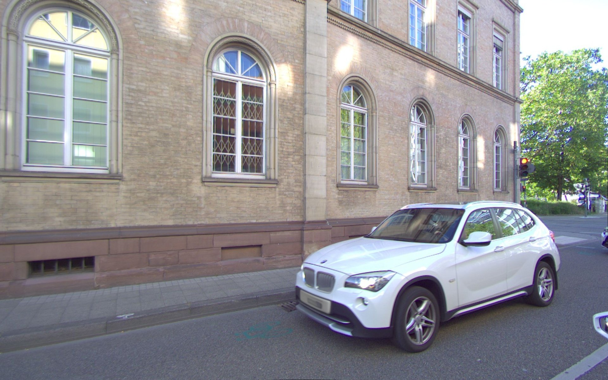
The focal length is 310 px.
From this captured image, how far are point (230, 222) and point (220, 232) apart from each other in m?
0.27

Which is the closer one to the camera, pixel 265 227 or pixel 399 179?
pixel 265 227

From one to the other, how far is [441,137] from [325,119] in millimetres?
5372

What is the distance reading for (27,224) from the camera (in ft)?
15.5

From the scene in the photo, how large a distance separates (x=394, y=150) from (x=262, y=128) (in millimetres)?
4418

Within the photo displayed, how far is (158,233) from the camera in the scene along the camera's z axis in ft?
18.1

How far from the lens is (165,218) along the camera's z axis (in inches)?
222

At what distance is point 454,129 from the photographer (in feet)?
37.5

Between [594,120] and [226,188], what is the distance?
34.7 meters

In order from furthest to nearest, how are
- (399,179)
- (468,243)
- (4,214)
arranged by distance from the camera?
(399,179) > (4,214) > (468,243)

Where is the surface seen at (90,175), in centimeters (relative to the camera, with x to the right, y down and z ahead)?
(-351, -26, 508)

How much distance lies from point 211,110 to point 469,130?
1035cm

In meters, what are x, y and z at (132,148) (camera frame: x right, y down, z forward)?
(-2.99, -0.73, 5.38)

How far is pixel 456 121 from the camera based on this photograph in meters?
11.6

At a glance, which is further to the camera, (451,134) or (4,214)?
(451,134)

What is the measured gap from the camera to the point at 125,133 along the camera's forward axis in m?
5.34

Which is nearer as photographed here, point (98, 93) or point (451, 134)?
point (98, 93)

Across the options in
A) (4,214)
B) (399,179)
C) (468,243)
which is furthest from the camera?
(399,179)

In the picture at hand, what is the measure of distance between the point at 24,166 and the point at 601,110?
39499 mm

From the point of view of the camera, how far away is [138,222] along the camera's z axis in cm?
543

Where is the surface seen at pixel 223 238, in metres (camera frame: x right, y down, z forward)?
(-1.60, 0.86, 6.06)

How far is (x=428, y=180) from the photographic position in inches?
416

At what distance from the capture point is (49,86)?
5422mm
